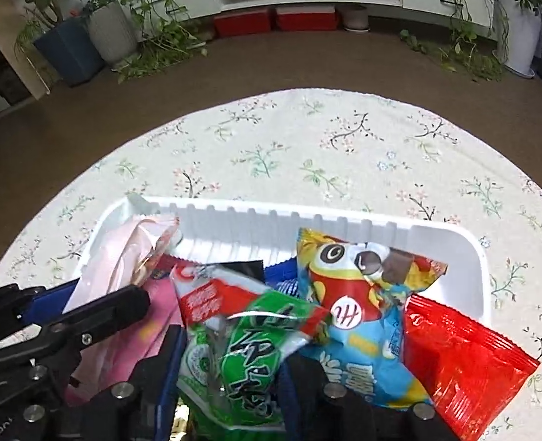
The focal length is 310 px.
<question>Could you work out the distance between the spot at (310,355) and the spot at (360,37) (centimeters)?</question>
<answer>Around 170.2 cm.</answer>
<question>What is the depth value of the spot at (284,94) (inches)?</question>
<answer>Depth: 12.0 in.</answer>
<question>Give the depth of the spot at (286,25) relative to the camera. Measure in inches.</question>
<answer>58.0 in.</answer>
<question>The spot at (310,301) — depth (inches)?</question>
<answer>Somewhere near 4.5 in.</answer>
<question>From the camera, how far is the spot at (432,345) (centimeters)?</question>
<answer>Roughly 10.2 cm.</answer>
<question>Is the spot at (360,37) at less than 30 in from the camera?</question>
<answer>no</answer>
